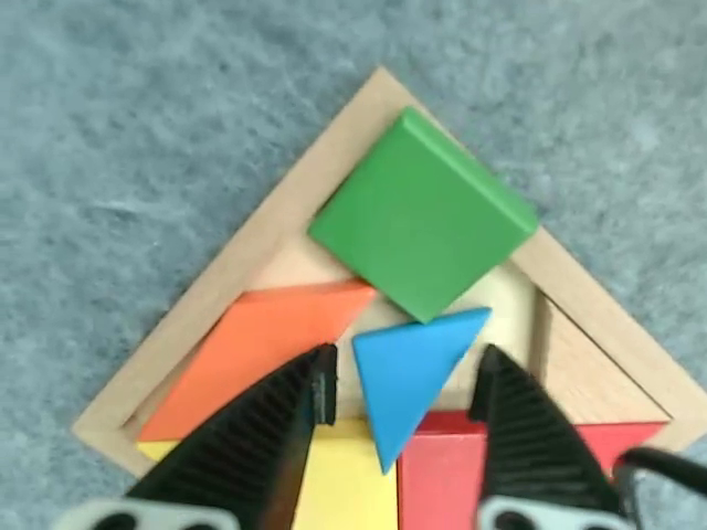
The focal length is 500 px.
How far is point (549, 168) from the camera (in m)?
0.11
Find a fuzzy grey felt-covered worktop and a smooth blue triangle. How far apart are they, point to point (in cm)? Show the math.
Fuzzy grey felt-covered worktop: at (133, 110), depth ≈ 10.9 cm
Smooth blue triangle: at (411, 375), depth ≈ 12.2 cm
Gap across the image ≈ 8.7 cm
Depth gap = 12.2 - 10.9 = 1.3 cm
Total distance = √(gap across the image² + depth gap²) = √(8.7² + 1.3²) = 8.8 cm
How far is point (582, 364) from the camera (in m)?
0.12
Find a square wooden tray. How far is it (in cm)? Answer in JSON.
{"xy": [255, 237], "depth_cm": 11.2}
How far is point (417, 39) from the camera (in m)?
0.10
